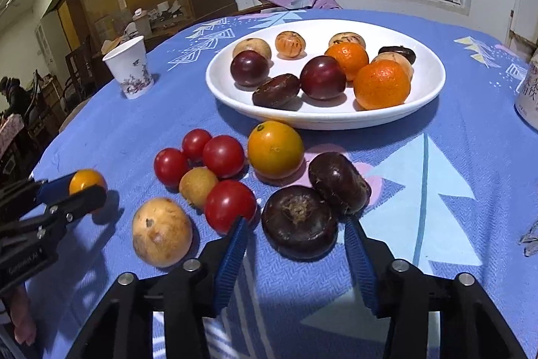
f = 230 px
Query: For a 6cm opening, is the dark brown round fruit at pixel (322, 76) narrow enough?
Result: yes
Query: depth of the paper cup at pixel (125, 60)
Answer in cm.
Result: ~24.1cm
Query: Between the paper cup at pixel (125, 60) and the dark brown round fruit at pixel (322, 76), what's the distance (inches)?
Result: ~10.9in
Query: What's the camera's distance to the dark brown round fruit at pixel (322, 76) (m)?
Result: ~0.180m
